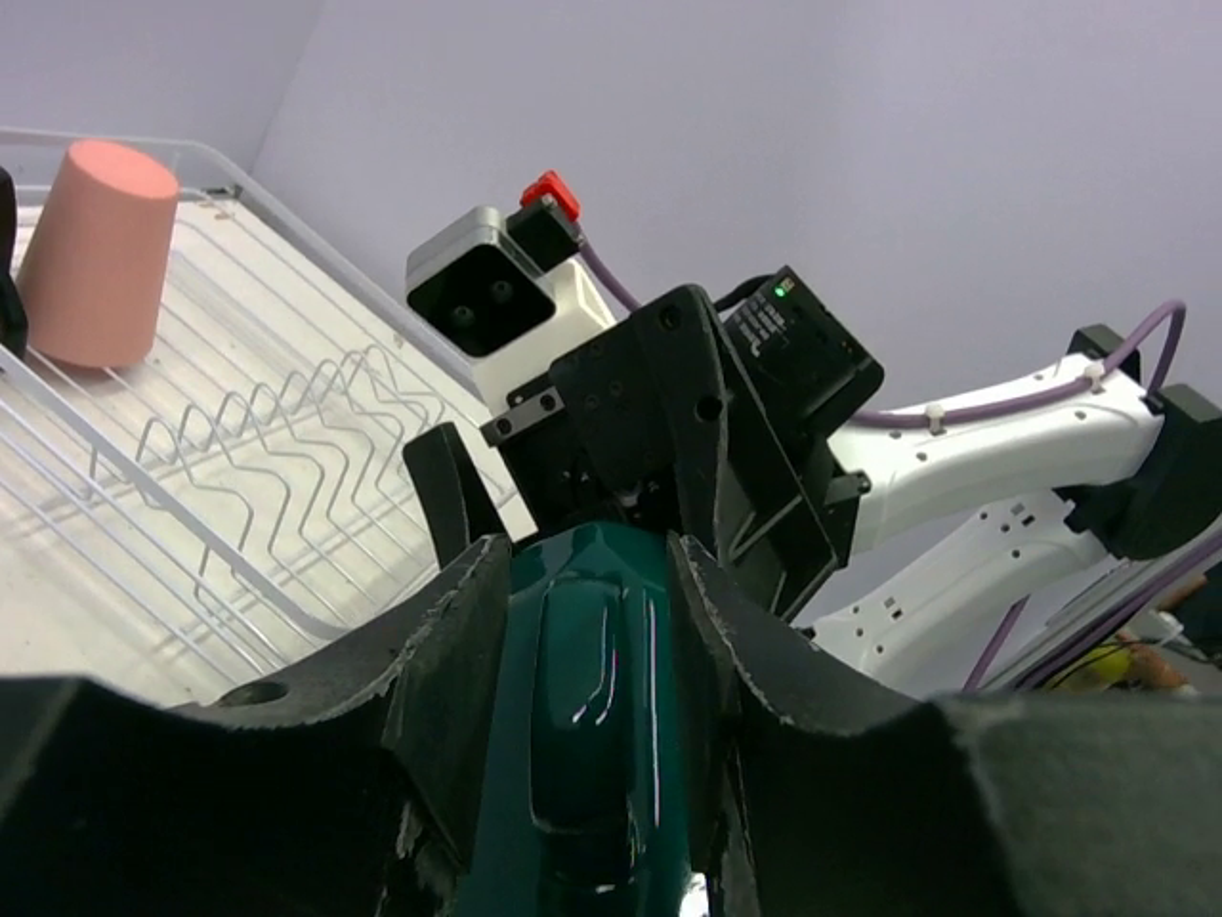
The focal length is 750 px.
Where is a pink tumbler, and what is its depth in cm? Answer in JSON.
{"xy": [105, 249], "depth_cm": 45.9}
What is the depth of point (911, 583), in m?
0.513
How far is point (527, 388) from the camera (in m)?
0.275
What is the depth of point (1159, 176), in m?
0.642
